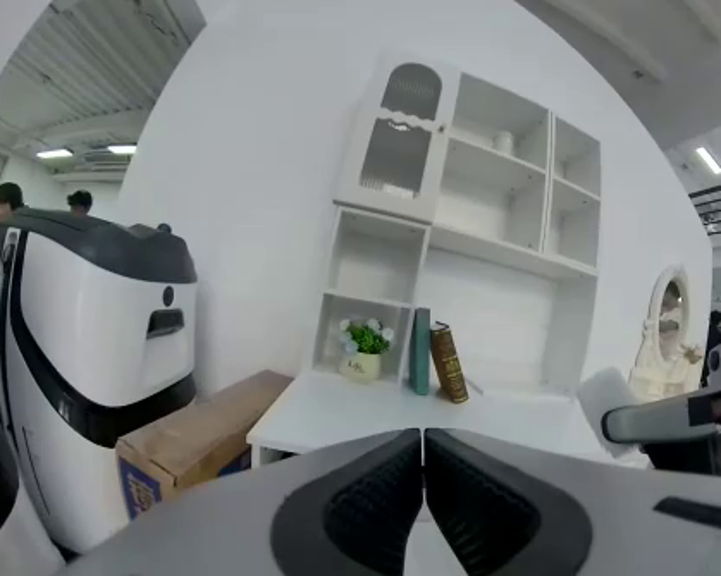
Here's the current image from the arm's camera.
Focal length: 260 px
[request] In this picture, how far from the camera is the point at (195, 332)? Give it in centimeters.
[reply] 98.5cm
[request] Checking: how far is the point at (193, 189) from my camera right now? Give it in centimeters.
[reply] 101.7cm
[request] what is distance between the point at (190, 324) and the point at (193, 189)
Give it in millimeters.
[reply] 586mm
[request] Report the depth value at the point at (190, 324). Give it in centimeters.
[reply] 78.0cm
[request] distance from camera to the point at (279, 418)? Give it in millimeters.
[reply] 456mm
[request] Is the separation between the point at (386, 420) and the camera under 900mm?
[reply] Yes
